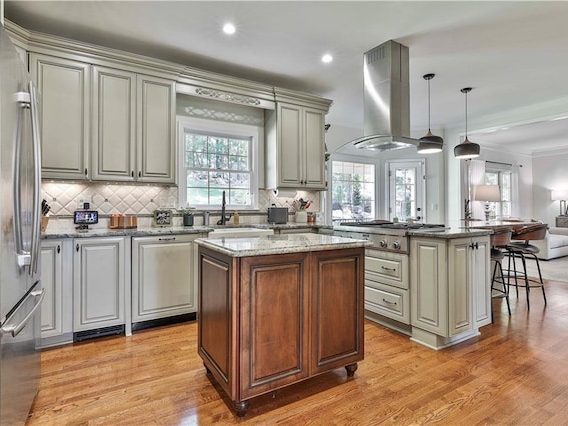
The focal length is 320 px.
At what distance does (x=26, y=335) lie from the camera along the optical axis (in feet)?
5.15

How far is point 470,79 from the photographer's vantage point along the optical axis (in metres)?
4.21

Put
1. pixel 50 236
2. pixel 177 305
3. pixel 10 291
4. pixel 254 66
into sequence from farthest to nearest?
pixel 254 66 → pixel 177 305 → pixel 50 236 → pixel 10 291

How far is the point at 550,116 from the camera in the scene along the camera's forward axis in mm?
5113

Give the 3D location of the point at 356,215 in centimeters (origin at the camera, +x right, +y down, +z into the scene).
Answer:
(144, 5, 649)

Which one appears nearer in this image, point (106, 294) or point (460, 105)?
point (106, 294)

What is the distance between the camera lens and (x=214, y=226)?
12.5 feet

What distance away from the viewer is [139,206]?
11.5 ft

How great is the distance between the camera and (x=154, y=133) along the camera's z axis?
3.30 meters

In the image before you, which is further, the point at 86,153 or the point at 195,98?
the point at 195,98

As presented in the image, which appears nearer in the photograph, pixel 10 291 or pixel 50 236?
pixel 10 291

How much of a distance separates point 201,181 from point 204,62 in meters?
1.37

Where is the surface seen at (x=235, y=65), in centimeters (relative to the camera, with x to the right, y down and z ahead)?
(-56, -170, 369)

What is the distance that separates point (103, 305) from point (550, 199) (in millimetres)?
10662

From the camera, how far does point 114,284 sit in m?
2.83

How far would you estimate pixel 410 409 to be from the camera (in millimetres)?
1867

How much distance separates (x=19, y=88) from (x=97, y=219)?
6.46 ft

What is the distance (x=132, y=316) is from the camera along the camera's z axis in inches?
115

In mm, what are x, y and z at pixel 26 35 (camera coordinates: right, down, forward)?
(-2174, -1497, 2642)

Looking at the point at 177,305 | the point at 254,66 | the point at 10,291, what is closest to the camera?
the point at 10,291

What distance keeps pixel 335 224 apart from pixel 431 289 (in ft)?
4.51

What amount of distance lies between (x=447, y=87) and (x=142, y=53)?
3.90 metres

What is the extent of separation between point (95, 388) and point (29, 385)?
0.43 metres
